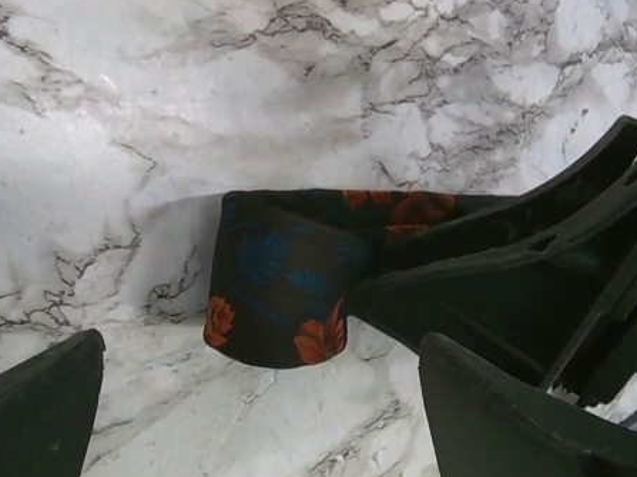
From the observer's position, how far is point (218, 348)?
18.8 cm

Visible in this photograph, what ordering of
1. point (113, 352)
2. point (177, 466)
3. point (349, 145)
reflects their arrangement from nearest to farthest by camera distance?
point (113, 352) < point (177, 466) < point (349, 145)

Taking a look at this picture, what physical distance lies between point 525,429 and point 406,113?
8.77 inches

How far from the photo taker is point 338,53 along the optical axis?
9.99 inches

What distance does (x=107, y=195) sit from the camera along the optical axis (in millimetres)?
190

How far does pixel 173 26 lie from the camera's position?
202mm

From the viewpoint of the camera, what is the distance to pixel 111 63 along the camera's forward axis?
188 mm

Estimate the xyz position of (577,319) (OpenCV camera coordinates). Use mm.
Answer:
(87, 28, 191)

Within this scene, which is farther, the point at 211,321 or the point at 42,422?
the point at 211,321

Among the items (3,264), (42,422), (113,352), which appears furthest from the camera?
(113,352)

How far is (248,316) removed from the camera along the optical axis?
0.595 feet

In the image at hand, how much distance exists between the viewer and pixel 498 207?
0.253m

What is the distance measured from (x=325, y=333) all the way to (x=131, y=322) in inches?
2.79

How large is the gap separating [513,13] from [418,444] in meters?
0.258

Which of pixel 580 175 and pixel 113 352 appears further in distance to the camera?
pixel 580 175

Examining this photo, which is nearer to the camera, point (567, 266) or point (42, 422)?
point (42, 422)

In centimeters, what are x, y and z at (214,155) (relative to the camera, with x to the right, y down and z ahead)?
(-4.0, -3.2, 21.7)

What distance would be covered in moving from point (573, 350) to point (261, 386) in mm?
125

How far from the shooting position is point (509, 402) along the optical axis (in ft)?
0.311

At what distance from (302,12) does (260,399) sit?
166mm

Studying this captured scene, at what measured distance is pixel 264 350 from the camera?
184mm

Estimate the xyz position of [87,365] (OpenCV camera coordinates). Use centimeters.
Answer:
(-5.6, 3.1, 13.1)

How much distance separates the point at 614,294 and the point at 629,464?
12.8 cm
